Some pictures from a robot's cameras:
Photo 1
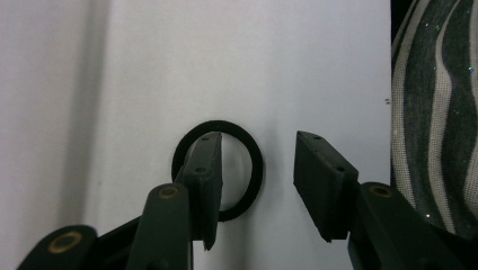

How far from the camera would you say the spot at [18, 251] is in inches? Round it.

~5 in

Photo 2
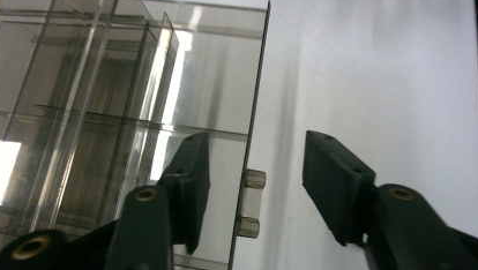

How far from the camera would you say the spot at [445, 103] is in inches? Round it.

~8 in

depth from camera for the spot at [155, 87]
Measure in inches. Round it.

~8 in

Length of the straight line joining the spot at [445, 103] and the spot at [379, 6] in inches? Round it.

~4 in

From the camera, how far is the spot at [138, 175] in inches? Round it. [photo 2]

~8 in

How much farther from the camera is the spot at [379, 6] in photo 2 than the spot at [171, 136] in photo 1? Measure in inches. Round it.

5 in

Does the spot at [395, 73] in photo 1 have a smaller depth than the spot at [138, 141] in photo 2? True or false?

true

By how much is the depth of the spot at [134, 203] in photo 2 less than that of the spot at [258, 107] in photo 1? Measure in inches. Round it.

2 in

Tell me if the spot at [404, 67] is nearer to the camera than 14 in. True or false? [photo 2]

true

